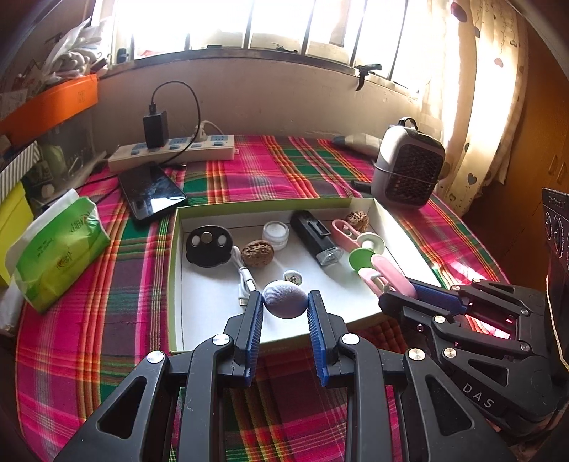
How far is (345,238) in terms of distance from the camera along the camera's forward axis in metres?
0.234

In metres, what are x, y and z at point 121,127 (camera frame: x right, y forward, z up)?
(-0.397, 0.369, 0.280)

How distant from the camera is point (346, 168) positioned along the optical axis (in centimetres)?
41.8

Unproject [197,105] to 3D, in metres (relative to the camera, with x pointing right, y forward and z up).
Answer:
(-0.200, 0.404, 0.315)

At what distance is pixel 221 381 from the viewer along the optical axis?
6.5 centimetres

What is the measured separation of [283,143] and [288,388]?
469 millimetres

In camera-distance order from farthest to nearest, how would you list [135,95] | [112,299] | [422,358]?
1. [135,95]
2. [112,299]
3. [422,358]

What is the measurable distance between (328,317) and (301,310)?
0.023 m

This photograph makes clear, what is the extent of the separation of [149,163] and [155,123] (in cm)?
7.6

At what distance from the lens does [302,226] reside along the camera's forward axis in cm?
23.4

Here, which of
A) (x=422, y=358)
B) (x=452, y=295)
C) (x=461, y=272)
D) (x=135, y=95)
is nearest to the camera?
(x=422, y=358)

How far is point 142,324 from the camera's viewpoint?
0.149 metres

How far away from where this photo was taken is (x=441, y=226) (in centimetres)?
32.7

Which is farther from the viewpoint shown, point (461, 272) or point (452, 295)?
point (461, 272)

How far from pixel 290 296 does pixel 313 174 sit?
299 mm

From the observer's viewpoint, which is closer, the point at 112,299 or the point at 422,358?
the point at 422,358

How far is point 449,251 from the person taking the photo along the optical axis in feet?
0.911

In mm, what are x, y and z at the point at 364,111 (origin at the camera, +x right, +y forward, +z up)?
(230, 521, 375)

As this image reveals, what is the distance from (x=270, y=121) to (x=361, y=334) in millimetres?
515

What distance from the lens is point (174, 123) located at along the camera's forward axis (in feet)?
1.393

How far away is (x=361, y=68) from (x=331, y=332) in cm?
63.7

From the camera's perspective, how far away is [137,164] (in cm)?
31.6

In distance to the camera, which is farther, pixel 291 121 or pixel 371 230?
pixel 291 121
